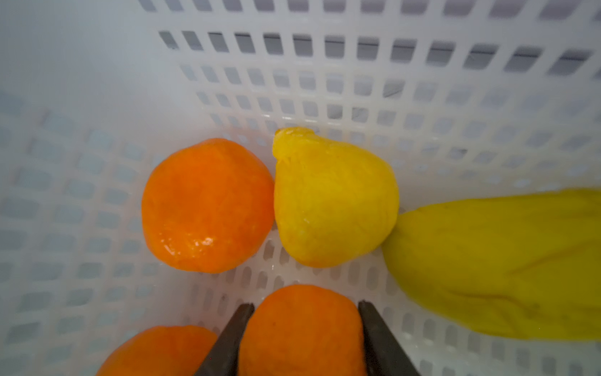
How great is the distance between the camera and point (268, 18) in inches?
2.87

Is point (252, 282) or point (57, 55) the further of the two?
point (252, 282)

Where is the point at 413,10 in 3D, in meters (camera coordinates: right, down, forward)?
(0.030, -0.044, 0.062)

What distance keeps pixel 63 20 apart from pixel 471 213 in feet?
0.530

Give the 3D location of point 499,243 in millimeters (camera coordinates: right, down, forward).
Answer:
(67, 17, 81)

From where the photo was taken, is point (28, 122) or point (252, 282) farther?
point (252, 282)

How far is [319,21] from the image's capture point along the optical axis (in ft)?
0.229

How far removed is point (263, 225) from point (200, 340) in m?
0.052

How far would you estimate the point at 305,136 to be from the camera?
10.1cm

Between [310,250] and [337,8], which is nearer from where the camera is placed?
[337,8]

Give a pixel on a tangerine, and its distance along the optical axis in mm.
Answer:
(302, 342), 71 mm

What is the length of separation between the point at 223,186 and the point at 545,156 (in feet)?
0.411

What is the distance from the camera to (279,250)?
0.138 metres

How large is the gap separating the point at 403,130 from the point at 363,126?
0.63 inches

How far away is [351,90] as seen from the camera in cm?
8.8

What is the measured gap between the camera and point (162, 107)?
117mm

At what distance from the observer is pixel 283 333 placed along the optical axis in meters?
0.073

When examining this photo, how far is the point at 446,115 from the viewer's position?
3.39 inches
